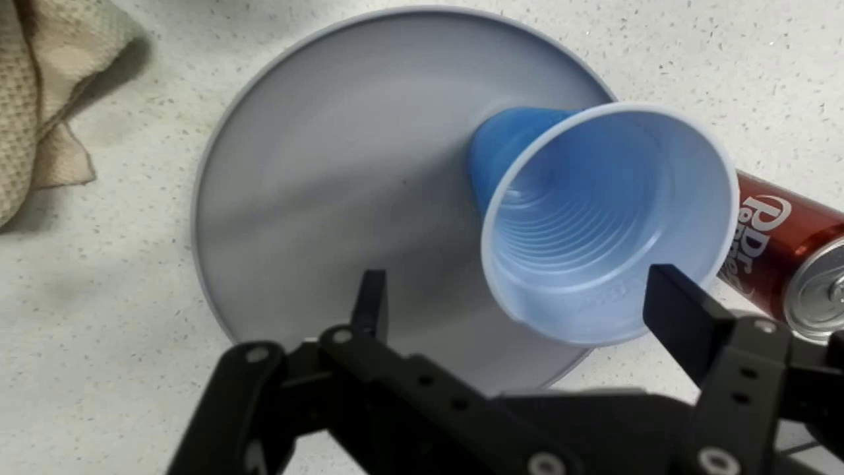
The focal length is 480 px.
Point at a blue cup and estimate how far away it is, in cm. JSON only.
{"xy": [586, 205], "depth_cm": 24.4}
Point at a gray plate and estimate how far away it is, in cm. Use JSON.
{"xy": [329, 144], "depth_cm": 26.4}
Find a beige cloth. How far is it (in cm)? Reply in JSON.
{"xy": [62, 66], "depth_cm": 21.7}
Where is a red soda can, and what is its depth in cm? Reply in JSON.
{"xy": [784, 245], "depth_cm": 21.6}
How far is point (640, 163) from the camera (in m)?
0.205
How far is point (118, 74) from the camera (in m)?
0.244
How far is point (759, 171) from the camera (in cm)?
29.8
